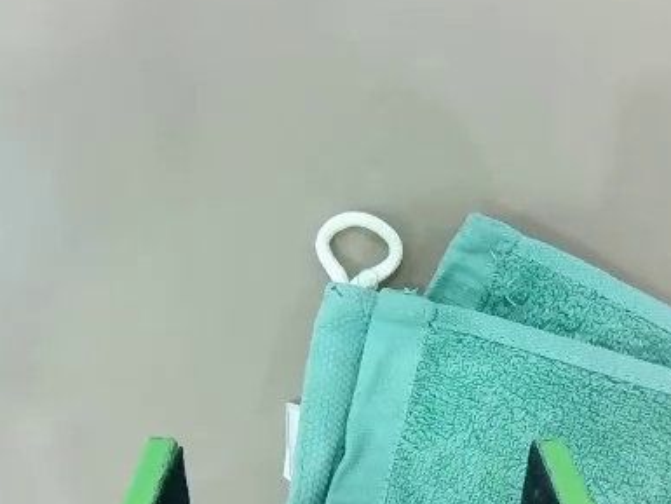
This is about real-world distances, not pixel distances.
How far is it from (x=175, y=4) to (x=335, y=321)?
0.469ft

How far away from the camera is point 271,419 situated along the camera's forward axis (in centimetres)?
24.1

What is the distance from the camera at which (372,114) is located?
21.9cm

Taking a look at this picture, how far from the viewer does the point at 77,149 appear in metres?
0.258

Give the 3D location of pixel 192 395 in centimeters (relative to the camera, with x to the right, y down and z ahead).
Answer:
(-5.9, 5.8, 25.0)

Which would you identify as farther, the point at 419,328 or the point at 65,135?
the point at 65,135

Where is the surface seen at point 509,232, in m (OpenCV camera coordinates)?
(0.057, -0.006, 0.201)

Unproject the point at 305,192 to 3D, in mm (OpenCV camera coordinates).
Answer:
(-11, -21, 228)

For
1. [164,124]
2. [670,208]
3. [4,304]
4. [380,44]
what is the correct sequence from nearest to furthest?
[670,208] → [380,44] → [164,124] → [4,304]

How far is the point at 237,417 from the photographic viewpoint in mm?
245

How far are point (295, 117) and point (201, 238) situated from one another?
0.060m

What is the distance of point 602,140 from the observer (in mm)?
196

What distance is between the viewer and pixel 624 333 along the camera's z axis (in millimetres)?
194

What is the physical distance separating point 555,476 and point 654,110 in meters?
0.137

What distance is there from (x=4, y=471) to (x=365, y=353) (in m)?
0.222

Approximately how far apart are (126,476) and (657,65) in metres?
0.274

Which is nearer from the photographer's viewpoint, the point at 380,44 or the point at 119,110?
the point at 380,44

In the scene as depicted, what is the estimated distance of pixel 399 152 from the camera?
0.217m

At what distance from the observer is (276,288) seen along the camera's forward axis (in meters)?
0.235

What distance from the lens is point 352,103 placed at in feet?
0.723

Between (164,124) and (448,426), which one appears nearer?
(448,426)

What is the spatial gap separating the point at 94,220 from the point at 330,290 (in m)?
0.113

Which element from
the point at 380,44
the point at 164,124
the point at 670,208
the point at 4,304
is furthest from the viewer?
the point at 4,304
